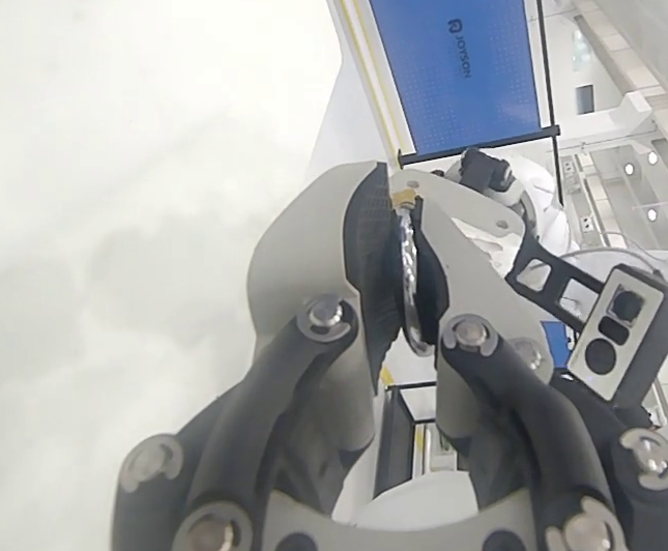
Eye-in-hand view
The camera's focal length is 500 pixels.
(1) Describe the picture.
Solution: A grey and black robot gripper holds a shiny silver curved item with a brass-coloured end in a bright white room, with a blue sign in the background.
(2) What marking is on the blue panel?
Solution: It has a logo and the word JOYSON in dark letters.
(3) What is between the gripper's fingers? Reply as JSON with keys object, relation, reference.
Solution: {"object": "shiny silver curved item", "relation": "between", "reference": "gripper fingers"}
(4) The spot at pixel (174,446) vs the spot at pixel (460,137), which is nearer the lens?
Solution: spot at pixel (174,446)
(5) What distance separates the point at (410,281) from the camera? (Unit: millimetres)
Solution: 123
(6) Range to the spot at pixel (190,441)? (Unit: millimetres)
Solution: 85
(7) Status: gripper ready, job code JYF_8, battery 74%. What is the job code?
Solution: JYF_8
